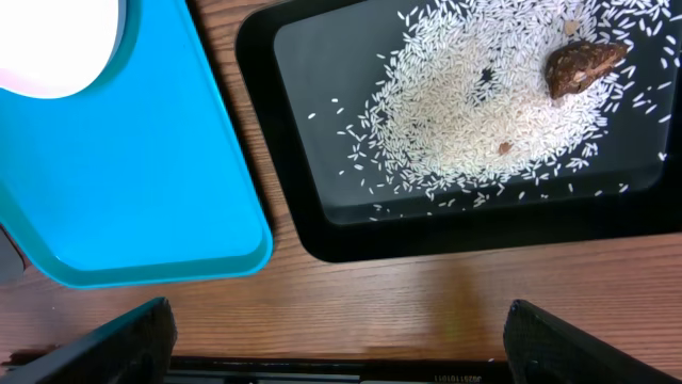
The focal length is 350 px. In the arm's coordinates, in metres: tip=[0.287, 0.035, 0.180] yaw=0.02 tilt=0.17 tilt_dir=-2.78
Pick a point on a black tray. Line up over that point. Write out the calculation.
Black tray: pixel (292, 90)
Where the gripper would land: (380, 122)
Offset right in the picture ≈ -0.067 m
Offset up in the picture ≈ 0.020 m
Picture right, in the arm's axes = (cos(yaw), sin(yaw)) = (cos(0.02), sin(0.02)) = (1.000, 0.020)
Picture up, in the arm's axes = (-sin(yaw), cos(yaw)) = (-0.020, 1.000)
Move = offset right × picture right + offset up × picture up = -0.067 × (1.000, 0.020) + 0.020 × (-0.020, 1.000) = (-0.067, 0.019) m
Target = tip + move = (0.287, 0.035) + (-0.067, 0.019) = (0.220, 0.054) m
Distance to move = √((-0.067)² + 0.019²) = 0.070 m
Lined up before moving (within 0.02 m)? 0.070 ≥ 0.02, so no
